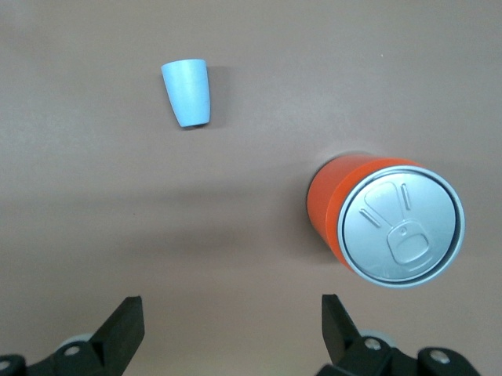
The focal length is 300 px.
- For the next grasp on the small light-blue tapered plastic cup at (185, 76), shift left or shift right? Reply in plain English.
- To bring the tool in line with the small light-blue tapered plastic cup at (185, 76), nudge it left.
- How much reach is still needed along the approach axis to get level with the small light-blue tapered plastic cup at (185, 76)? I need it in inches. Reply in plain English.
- In the gripper's forward direction, the gap from the tips to the small light-blue tapered plastic cup at (185, 76) measures 14.6 inches.
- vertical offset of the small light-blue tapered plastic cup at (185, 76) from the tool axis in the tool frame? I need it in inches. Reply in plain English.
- The up/down offset of the small light-blue tapered plastic cup at (185, 76) from the tool axis, in gripper coordinates, is 8.2 inches up.
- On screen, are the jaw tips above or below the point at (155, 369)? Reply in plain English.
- The jaw tips appear above the point at (155, 369) in the image.
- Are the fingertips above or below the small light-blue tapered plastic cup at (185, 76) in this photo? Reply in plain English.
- In the photo, the fingertips are below the small light-blue tapered plastic cup at (185, 76).
